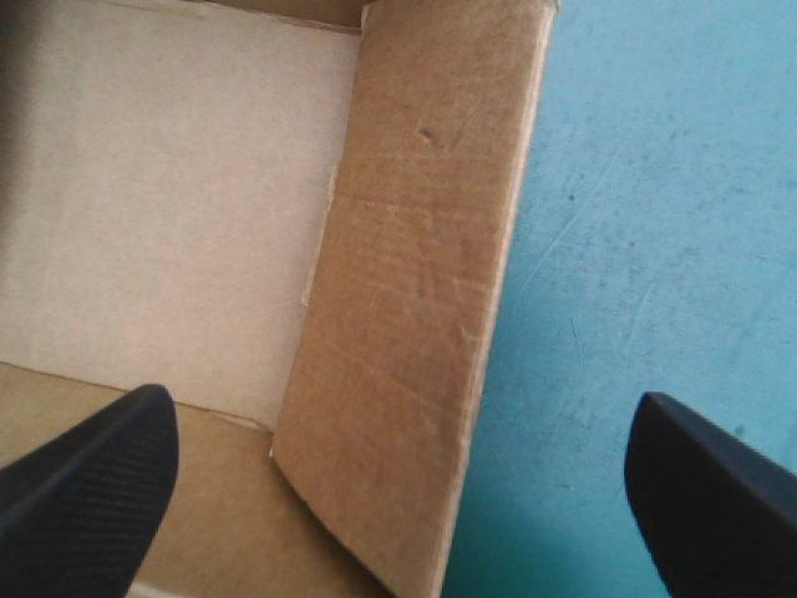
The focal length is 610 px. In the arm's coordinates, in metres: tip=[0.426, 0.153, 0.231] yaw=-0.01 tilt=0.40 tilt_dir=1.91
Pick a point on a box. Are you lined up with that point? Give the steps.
Box: at (212, 162)
Where the gripper would land: (445, 349)
Gap right in the picture ~ -0.104 m
Gap up in the picture ~ 0.079 m
Picture right, in the arm's axes = (cos(yaw), sin(yaw)) = (cos(-0.01), sin(-0.01)) = (1.000, -0.010)
Picture up, in the arm's axes = (-sin(yaw), cos(yaw)) = (0.010, 1.000)
Move = gap right * picture right + gap up * picture up = -0.104 * (1.000, -0.010) + 0.079 * (0.010, 1.000) = (-0.103, 0.080) m
Goal = tip + move = (0.426, 0.153) + (-0.103, 0.080) = (0.323, 0.233) m
Length of the move = sqrt((-0.103)**2 + 0.080**2) = 0.130 m
Lined up (within 0.02 m)? 0.130 >= 0.02, so no
